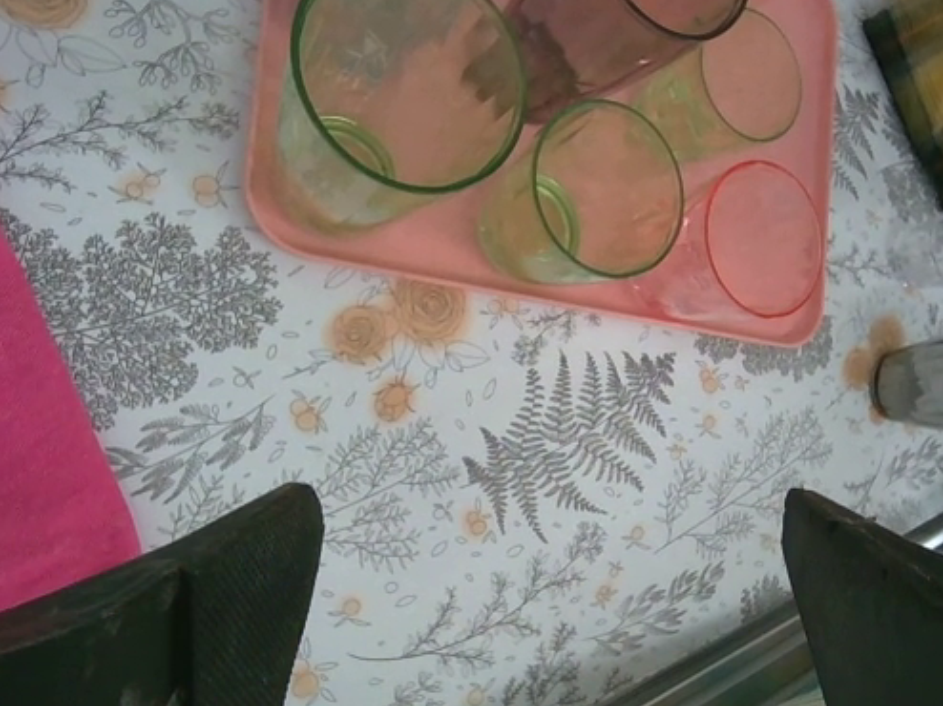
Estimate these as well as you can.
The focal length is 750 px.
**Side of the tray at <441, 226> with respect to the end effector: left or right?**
left

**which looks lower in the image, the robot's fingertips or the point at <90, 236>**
the robot's fingertips

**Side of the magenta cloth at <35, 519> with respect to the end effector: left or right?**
left

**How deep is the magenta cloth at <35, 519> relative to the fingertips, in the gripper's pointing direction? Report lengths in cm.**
7.3

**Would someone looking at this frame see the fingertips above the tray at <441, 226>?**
no

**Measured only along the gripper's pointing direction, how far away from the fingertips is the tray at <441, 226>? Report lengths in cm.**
25.2

